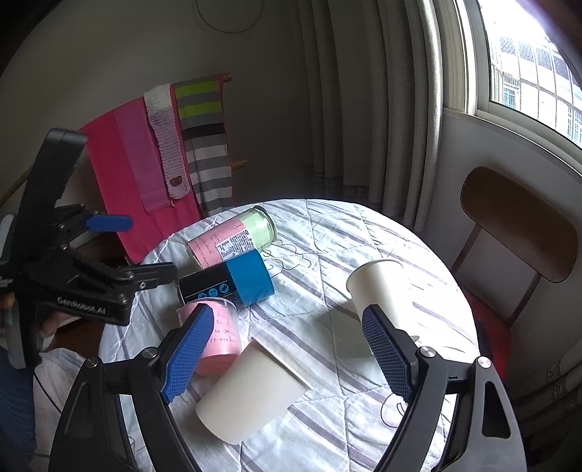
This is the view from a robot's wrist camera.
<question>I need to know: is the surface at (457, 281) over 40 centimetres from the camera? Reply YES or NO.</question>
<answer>YES</answer>
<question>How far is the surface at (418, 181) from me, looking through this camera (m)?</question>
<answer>0.666 metres</answer>
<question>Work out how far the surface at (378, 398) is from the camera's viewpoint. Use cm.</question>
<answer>17.0 centimetres</answer>
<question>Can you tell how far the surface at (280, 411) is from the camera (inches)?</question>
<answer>5.9 inches</answer>
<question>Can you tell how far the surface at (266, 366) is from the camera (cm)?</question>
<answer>15.3 centimetres</answer>
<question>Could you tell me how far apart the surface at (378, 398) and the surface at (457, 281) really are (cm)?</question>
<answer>72.1 centimetres</answer>
